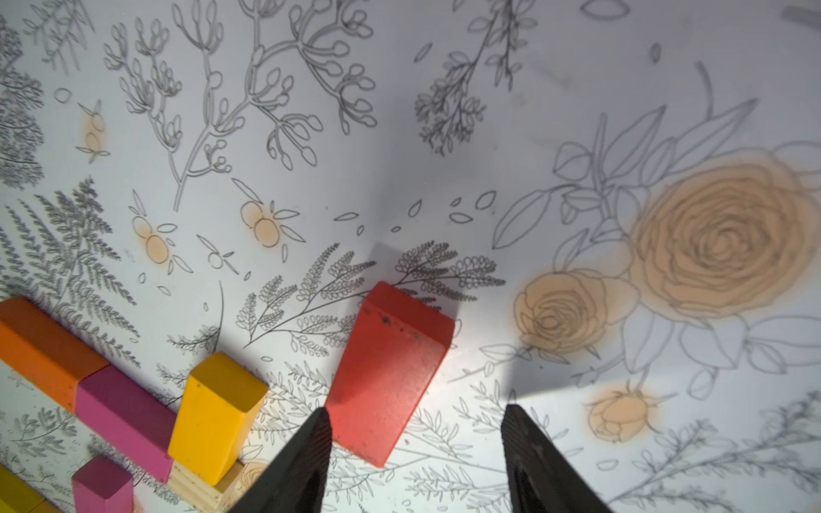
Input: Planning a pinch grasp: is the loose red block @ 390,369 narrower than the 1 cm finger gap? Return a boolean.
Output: False
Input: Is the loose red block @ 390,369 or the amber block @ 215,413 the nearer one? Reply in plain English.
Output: Between the loose red block @ 390,369 and the amber block @ 215,413, the lens is nearest to the loose red block.
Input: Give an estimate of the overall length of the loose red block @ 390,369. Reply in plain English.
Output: At full length, the loose red block @ 390,369 measures close to 5.9 cm.
